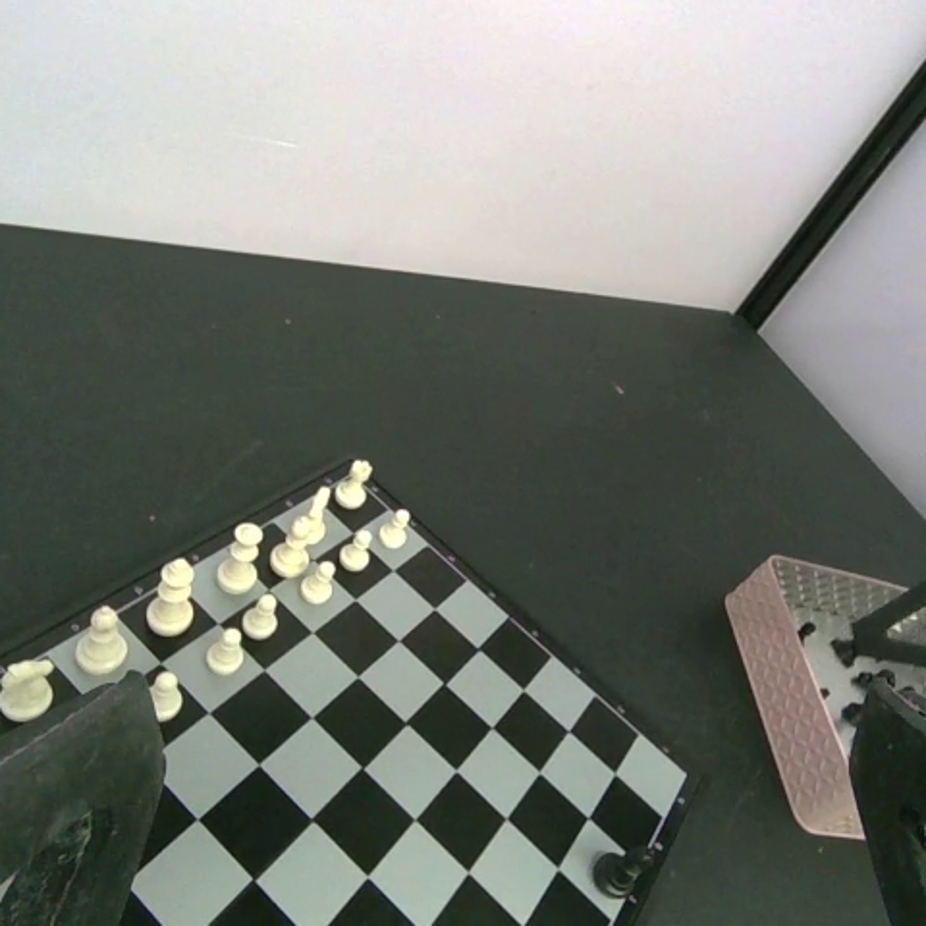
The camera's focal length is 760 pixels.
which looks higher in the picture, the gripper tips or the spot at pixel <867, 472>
the spot at pixel <867, 472>
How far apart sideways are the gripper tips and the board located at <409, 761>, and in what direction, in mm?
left: 47 mm
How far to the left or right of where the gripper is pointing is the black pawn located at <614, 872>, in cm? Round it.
right: 5 cm
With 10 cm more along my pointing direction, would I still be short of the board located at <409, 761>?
yes
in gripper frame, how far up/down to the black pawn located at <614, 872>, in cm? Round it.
down: 24 cm
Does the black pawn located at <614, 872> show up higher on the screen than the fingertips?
no
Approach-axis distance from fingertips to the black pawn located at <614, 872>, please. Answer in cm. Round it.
about 16 cm
